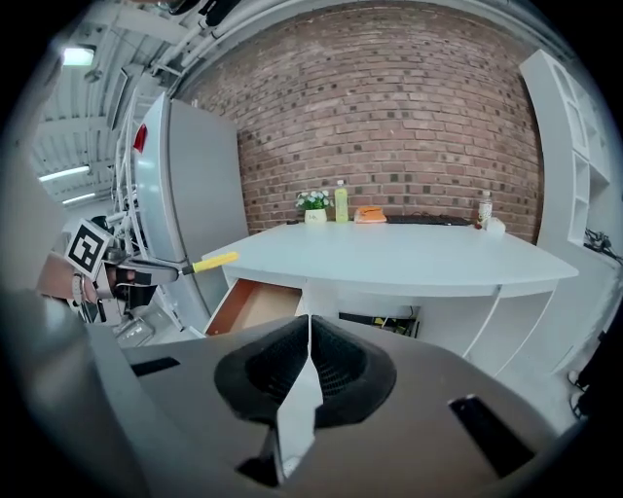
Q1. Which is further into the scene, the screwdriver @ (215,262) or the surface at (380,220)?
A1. The surface at (380,220).

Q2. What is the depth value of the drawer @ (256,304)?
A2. 53.4 cm.

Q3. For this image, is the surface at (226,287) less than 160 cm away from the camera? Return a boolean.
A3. True

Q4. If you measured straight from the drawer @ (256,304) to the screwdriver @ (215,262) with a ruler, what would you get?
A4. 34.0 cm.

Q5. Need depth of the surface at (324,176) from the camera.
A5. 79.8 cm.

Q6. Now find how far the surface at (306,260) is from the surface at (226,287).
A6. 74.9 cm.

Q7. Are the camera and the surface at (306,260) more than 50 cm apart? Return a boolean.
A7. False

